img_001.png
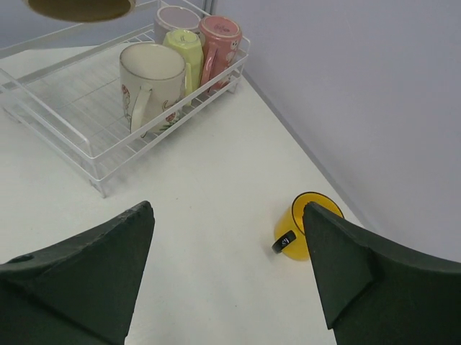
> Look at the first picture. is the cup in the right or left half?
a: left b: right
a
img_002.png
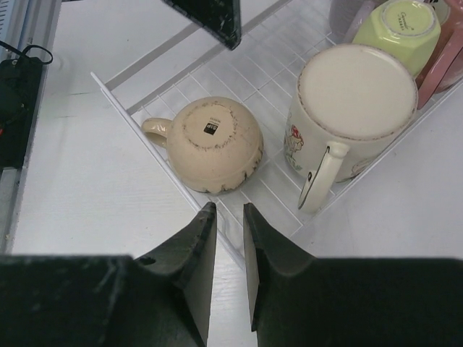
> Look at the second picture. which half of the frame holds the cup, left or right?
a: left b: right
b
